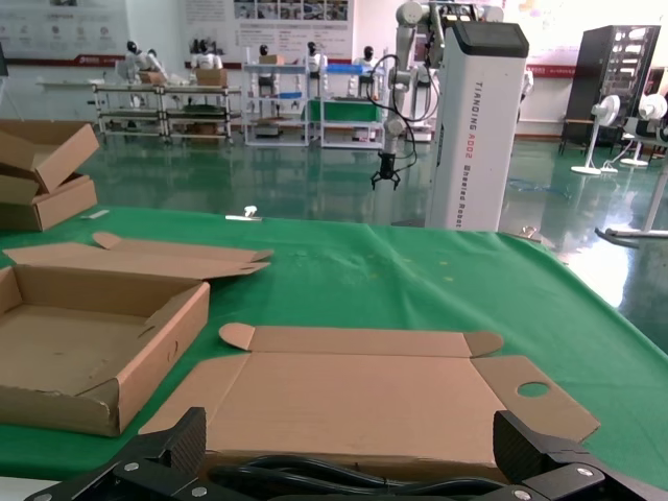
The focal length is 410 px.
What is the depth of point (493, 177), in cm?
153.9
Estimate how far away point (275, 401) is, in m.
0.327
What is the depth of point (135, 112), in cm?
559.4
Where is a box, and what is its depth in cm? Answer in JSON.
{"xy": [395, 404], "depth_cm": 32.7}
